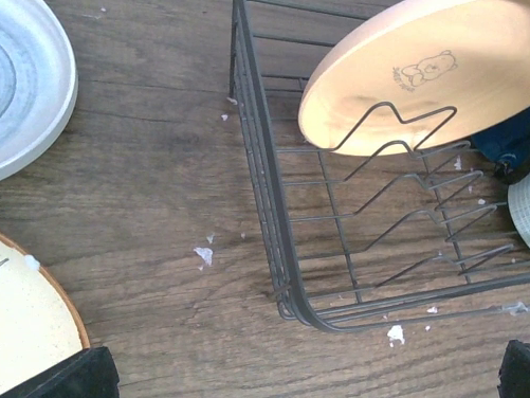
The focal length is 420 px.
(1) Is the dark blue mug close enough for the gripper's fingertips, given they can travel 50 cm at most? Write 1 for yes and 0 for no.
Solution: 1
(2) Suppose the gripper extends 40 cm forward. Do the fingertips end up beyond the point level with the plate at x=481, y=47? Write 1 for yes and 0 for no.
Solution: 1
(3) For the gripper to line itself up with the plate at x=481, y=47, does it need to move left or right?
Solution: right
